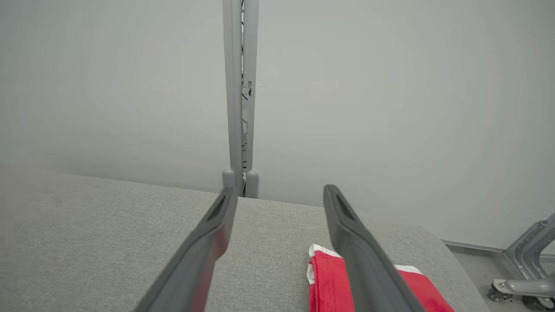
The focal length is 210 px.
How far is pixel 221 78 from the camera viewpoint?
512 mm

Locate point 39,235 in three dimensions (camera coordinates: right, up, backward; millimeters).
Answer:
(-314, -82, -266)

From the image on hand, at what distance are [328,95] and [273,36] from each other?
181mm

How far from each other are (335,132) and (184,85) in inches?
15.85

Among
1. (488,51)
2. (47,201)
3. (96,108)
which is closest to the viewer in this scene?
(47,201)

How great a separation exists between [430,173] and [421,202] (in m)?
0.107

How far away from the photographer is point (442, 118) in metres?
0.519

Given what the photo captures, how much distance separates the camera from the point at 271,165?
2.092 ft

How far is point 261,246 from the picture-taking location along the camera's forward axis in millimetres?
296

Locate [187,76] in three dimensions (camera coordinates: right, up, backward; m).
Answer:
(-0.219, 0.234, -0.515)

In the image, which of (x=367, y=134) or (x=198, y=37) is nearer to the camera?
(x=198, y=37)

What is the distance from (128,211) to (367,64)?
54.8 cm

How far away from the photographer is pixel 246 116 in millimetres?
566

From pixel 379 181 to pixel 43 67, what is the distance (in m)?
0.975

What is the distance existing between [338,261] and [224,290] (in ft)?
0.451

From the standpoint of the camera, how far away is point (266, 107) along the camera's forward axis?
0.547 metres

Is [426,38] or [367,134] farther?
[367,134]

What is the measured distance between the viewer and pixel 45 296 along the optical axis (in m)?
0.205

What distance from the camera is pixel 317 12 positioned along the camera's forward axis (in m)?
0.433

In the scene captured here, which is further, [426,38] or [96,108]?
[96,108]

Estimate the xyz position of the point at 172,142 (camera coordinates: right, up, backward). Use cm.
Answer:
(-30.2, 8.8, -61.4)

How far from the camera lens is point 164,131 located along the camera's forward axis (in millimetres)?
598

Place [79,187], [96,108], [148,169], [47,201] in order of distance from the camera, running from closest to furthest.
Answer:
[47,201] < [79,187] < [96,108] < [148,169]
